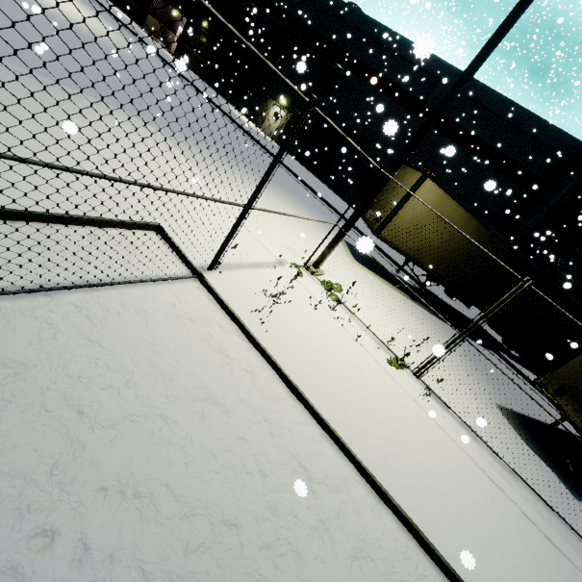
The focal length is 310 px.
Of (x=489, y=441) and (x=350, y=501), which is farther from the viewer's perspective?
(x=489, y=441)

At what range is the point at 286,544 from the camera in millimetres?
2757

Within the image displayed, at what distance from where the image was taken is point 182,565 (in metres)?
2.25

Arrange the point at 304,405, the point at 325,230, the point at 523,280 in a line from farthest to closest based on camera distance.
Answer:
the point at 325,230 > the point at 523,280 > the point at 304,405

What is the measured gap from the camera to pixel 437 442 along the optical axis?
5241 millimetres

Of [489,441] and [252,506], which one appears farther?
[489,441]

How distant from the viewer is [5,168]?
4.08 m

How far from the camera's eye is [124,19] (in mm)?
28711

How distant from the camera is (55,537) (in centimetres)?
199

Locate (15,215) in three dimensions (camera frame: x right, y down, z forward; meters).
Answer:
(-2.21, -0.61, 2.52)

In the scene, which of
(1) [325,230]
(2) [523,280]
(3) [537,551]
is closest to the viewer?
(3) [537,551]

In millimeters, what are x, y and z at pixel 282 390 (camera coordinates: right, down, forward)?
(-112, 1347, 4202)

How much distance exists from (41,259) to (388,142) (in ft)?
79.7

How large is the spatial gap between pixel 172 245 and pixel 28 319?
8.27ft

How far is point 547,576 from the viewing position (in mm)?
4291

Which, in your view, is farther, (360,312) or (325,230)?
(325,230)

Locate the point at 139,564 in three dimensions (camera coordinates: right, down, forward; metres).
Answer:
(-1.02, 1.85, 2.12)

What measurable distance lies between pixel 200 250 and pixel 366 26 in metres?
26.4

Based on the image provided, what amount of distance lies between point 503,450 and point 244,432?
682 centimetres

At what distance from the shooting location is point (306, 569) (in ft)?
8.82

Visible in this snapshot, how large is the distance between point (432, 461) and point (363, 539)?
2.08 m

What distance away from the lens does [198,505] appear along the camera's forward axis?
8.49 feet

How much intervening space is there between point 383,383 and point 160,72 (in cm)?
2302
